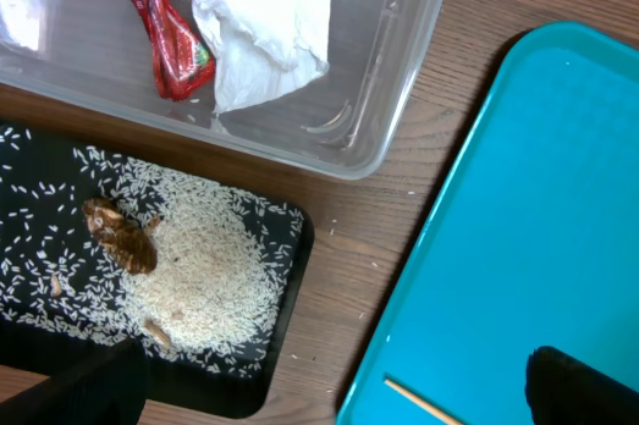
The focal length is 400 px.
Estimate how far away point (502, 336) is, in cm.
35.5
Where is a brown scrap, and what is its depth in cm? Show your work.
Position in the image: (125, 242)
Edges: (86, 202), (153, 269)
Size in the image = sqrt((153 - 86)^2 + (269 - 202)^2) = 95 px
Actual size ≈ 7.4 cm
Depth = focal length * actual size / size in the image = 400 * 7.4 / 95 = 31.2 cm
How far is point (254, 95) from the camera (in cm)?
28.4
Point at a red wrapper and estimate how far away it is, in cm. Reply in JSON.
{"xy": [185, 65], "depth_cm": 27.7}
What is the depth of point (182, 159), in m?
0.32
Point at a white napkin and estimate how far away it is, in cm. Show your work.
Position in the image: (263, 34)
Edges: (215, 56), (326, 56)
Size in the image = 326 - 215 = 111 px
Actual size ≈ 7.7 cm
Depth = focal length * actual size / size in the image = 400 * 7.7 / 111 = 27.7 cm
